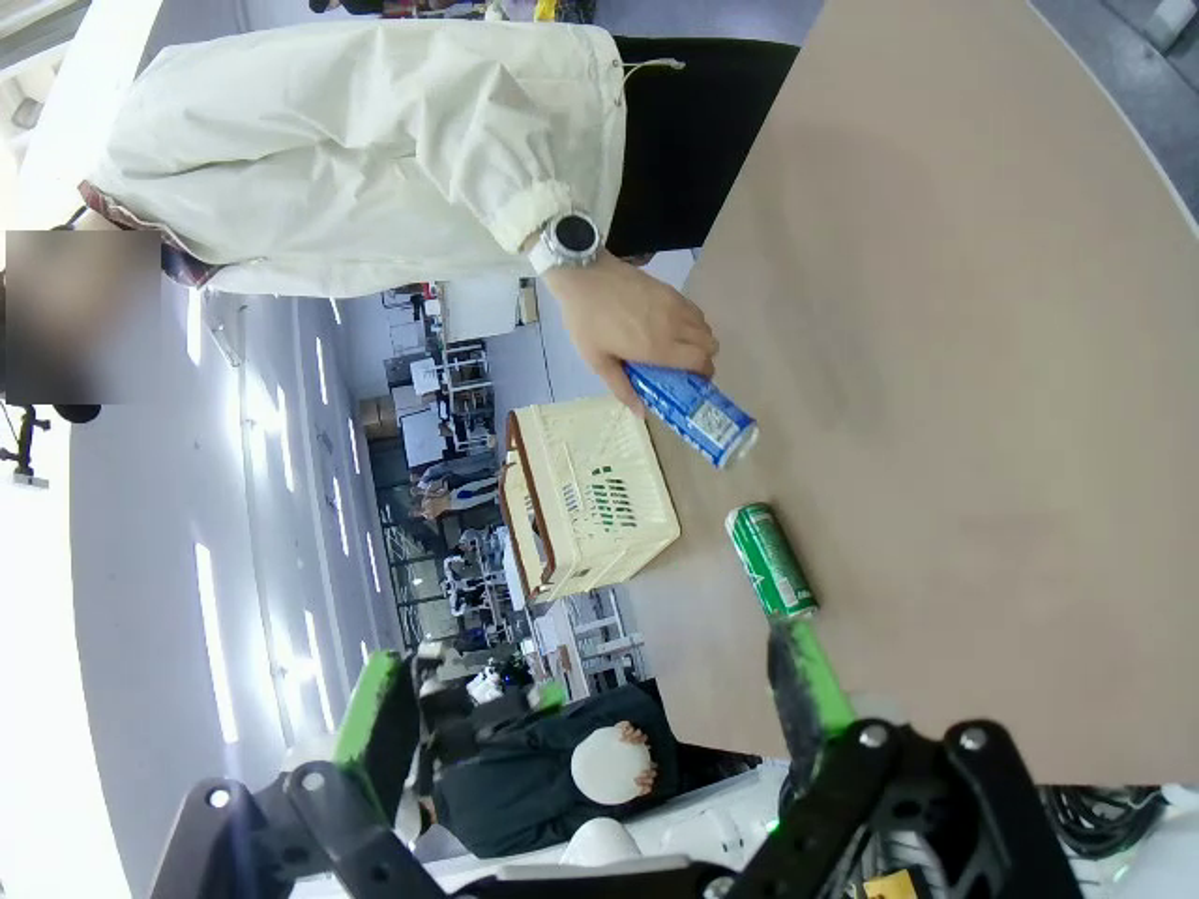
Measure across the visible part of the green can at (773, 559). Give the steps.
Actual size ≈ 5.7 cm
Endpoints: (747, 573), (794, 550)
Size in pixels = √((794 - 747)² + (573 - 550)²) = 52 px
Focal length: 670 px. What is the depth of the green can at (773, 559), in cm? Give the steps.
Distance = focal length · actual size / size in pixels = 670 · 5.7 / 52 = 73.4 cm
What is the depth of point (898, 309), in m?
0.461
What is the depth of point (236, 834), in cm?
8.1
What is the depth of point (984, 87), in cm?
32.0
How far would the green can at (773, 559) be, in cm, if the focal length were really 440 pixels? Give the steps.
Distance = focal length · actual size / size in pixels = 440 · 5.7 / 52 = 48.2 cm
